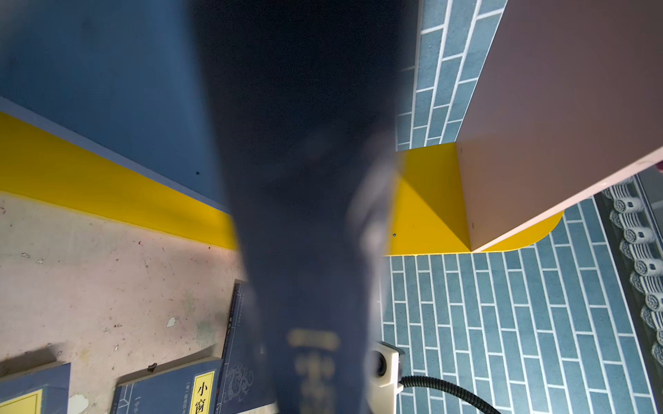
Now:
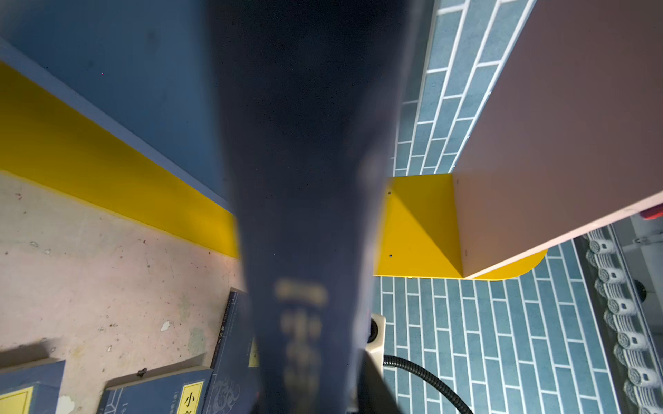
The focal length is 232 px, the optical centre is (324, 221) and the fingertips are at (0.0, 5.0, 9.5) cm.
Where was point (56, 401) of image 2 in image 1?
[66, 400]
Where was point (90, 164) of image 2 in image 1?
[71, 172]
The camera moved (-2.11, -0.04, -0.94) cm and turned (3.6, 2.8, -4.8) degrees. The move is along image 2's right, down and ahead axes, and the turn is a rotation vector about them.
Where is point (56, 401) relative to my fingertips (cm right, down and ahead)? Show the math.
Same point in image 1: (66, 400)
Lens distortion: small
Without the rotation = (66, 400) rotated by (-3.6, -2.8, 4.8) degrees = (8, 411)
Parallax in x = 8 - 56 = -48 px
Pixels from centre = 8 - 324 = -316 px
Depth = (focal length · move right - pixels from centre · move ahead) / parallax = (232 · (-2.11) - (-316) · (-0.94)) / (-48) = (-489.52 - 297.04) / (-48) = -786.56 / (-48) = 16.4 cm
Right of the camera ≈ -19.1 cm
Down from the camera ≈ 11.9 cm
From the fingertips = (right, down, depth) - fingertips = (-19.1, 11.9, 16.4) - (0.0, 5.0, 9.5) = (-19.1, 6.9, 6.9) cm
Between the fingers? no
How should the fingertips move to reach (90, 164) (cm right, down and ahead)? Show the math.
Same point in image 1: (71, 172)
Lens distortion: small
Without the rotation = (71, 172) rotated by (-3.6, -2.8, 4.8) degrees = (54, 162)
Parallax in x = 54 - 90 = -36 px
Pixels from centre = 54 - 324 = -270 px
Depth = (focal length · move right - pixels from centre · move ahead) / parallax = (232 · (-2.11) - (-270) · (-0.94)) / (-36) = (-489.52 - 253.8) / (-36) = -743.32 / (-36) = 20.6 cm
Right of the camera ≈ -20.7 cm
Down from the camera ≈ -4.9 cm
From the fingertips = (right, down, depth) - fingertips = (-20.7, -4.9, 20.6) - (0.0, 5.0, 9.5) = (-20.7, -9.9, 11.1) cm
Between the fingers? no
